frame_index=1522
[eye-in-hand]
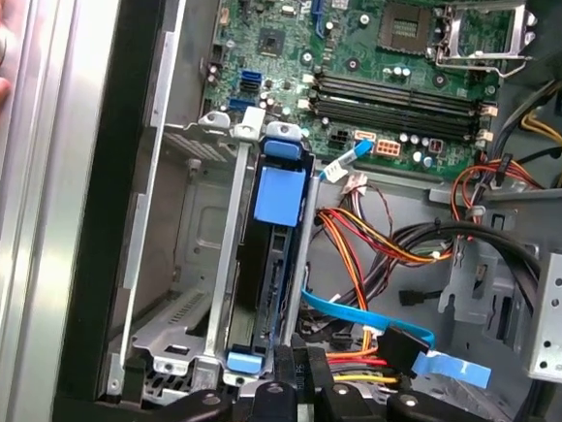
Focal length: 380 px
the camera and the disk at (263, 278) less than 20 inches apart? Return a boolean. True
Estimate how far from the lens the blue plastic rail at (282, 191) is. 7.4 inches
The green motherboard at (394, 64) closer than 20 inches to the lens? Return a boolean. True
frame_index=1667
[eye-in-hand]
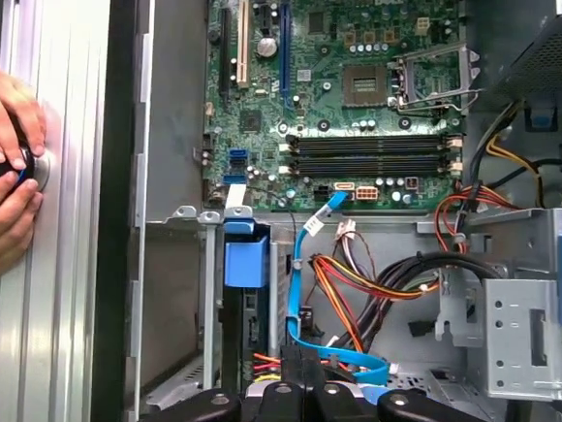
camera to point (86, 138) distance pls 16.9 inches
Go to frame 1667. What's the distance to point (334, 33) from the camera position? 14.6 inches
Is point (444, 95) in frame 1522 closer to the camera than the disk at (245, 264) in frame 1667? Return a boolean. False
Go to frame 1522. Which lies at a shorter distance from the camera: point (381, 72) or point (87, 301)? Point (87, 301)
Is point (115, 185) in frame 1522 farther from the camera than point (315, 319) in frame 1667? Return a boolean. False
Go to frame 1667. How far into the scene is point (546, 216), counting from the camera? 8.0 inches
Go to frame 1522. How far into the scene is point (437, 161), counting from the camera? 12.9 inches
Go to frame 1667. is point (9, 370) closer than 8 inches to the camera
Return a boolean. False
